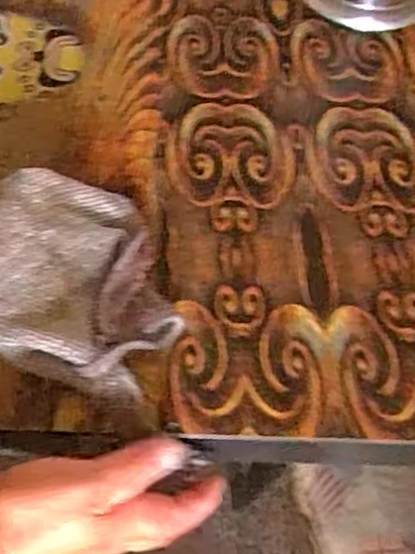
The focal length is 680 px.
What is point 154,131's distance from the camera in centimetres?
49.9

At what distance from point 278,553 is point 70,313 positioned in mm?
804

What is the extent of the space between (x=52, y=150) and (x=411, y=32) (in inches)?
13.02

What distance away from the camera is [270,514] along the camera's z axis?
1.09m

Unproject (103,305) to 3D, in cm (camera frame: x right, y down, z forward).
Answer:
(-6.0, 1.6, 39.1)

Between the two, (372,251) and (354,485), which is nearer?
(372,251)

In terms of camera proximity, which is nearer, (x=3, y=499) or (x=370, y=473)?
(x=3, y=499)

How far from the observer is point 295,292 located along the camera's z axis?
17.39 inches

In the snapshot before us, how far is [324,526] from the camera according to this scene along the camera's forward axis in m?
0.67

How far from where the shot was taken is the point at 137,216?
0.44 meters

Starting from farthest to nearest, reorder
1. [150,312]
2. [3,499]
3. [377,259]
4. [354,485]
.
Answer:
[354,485] > [377,259] > [150,312] > [3,499]

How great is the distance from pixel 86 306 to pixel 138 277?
4.4 cm

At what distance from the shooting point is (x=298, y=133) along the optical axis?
516 mm

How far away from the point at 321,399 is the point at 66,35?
353mm

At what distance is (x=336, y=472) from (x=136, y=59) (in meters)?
0.43

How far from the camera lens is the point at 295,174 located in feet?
1.62

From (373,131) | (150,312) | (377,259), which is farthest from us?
(373,131)

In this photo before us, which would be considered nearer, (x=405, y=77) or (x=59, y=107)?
(x=59, y=107)

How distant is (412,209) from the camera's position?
48.8 centimetres

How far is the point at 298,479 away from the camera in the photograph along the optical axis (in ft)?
2.26

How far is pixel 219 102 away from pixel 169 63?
2.23 inches

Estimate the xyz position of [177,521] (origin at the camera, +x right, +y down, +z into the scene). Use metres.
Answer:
(-0.016, 0.125, 0.363)

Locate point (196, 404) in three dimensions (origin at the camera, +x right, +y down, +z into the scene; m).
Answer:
(-0.007, 0.072, 0.396)
